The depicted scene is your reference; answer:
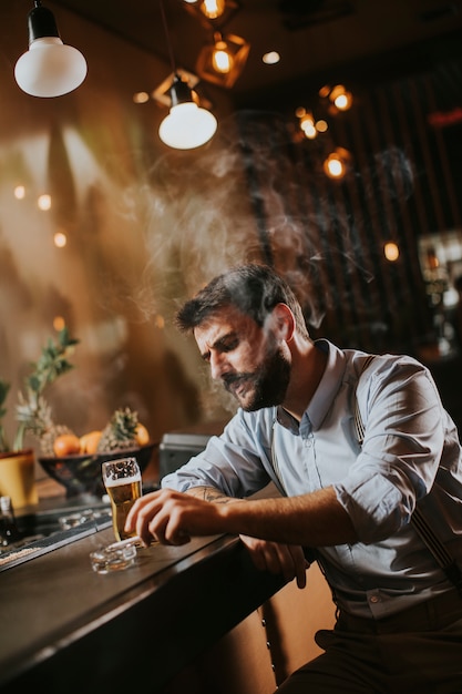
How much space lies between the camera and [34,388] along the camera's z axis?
2.92 meters

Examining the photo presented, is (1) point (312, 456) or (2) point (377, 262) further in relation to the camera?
(2) point (377, 262)

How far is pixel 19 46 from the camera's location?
2.97m

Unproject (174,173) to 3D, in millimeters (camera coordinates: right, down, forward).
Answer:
(-313, -960, 3916)

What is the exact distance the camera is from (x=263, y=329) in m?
1.76

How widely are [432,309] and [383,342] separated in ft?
1.68

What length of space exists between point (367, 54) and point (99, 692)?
18.7 ft

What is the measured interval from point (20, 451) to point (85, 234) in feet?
4.75

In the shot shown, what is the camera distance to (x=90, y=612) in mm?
1037

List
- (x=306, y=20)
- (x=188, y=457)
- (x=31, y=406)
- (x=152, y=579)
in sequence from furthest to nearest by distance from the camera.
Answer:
(x=306, y=20), (x=31, y=406), (x=188, y=457), (x=152, y=579)

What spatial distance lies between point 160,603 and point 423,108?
6.51m

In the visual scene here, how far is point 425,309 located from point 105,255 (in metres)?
3.33

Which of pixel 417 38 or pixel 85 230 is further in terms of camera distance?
pixel 417 38

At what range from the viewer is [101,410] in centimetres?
360

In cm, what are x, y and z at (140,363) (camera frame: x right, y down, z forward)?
(-51, 9, 395)

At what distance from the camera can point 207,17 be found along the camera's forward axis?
3.63m

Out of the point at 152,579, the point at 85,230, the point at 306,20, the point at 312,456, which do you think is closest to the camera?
the point at 152,579

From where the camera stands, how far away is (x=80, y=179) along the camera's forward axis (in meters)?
3.72

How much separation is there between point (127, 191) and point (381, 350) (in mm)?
2896

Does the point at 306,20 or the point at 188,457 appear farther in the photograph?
the point at 306,20

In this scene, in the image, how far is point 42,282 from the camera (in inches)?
134

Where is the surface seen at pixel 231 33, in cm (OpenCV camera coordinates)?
(0, -209, 473)

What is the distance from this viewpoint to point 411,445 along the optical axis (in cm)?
138
